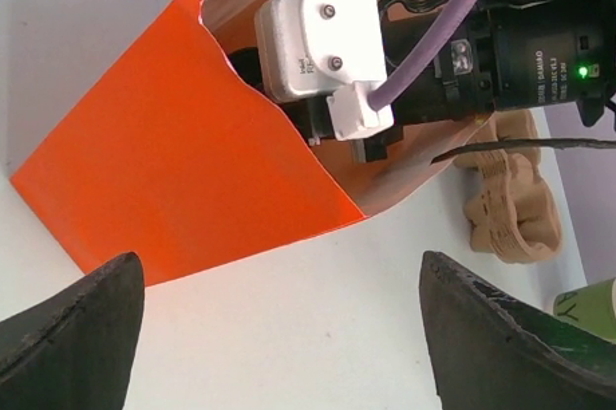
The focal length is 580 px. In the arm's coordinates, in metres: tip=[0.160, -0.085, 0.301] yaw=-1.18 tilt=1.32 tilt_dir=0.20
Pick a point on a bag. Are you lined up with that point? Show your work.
Bag: at (172, 170)
Going straight down, the gripper lands at: (23, 363)
Offset right in the picture ≈ 0.021 m
Offset up in the picture ≈ 0.079 m
Picture right, in the arm's axes = (cos(yaw), sin(yaw)) = (cos(-1.18), sin(-1.18)) = (0.381, -0.925)
Picture up, in the arm's axes = (-sin(yaw), cos(yaw)) = (0.925, 0.381)
Move = offset right × picture right + offset up × picture up = 0.021 × (0.381, -0.925) + 0.079 × (0.925, 0.381) = (0.081, 0.011) m
Target = tip + move = (0.160, -0.085) + (0.081, 0.011) = (0.241, -0.074) m
Distance to move = √(0.081² + 0.011²) = 0.082 m
Lined up (within 0.02 m)? 0.082 ≥ 0.02, so no
